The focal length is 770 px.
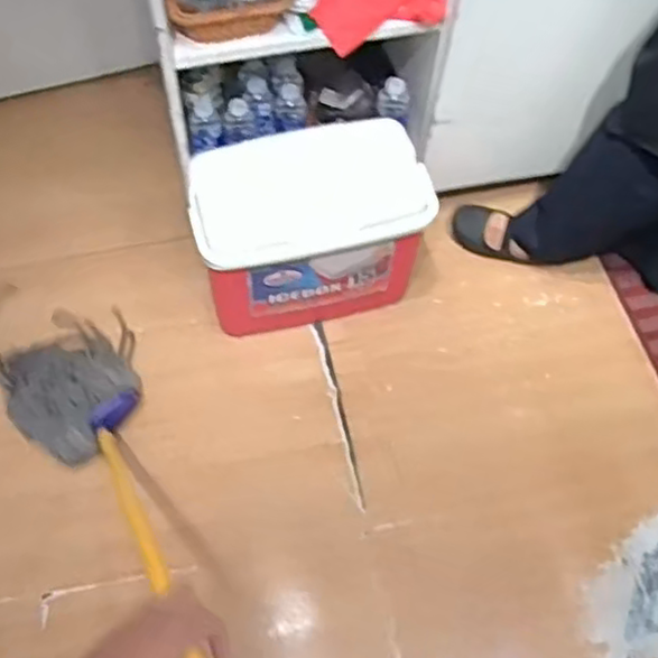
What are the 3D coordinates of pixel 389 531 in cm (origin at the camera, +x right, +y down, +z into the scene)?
(10.2, 34.7, 132.9)

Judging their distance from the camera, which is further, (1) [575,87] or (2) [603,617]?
(1) [575,87]

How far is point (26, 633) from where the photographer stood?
122.0 centimetres

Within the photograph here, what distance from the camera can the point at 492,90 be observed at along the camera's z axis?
147.4 cm

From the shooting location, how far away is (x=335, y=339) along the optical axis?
150.0 cm

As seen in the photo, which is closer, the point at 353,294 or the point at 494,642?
the point at 494,642

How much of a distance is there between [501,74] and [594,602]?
3.070 feet

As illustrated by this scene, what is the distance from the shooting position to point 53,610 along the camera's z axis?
1.237 metres

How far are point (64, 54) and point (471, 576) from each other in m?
1.472

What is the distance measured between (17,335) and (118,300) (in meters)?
0.205

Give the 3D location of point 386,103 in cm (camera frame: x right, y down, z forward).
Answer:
(10.5, -42.0, 145.7)

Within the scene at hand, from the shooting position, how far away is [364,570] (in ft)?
4.276

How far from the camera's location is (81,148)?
1.804 meters

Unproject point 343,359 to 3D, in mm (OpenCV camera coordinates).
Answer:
(26, 58, 1483)

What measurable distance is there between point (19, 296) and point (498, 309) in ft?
3.147

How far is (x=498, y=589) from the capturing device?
1309 mm

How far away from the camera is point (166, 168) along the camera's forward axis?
5.825 ft

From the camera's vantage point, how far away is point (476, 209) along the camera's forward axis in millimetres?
1590

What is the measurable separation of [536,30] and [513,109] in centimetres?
14.9

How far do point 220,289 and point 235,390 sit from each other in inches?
8.04
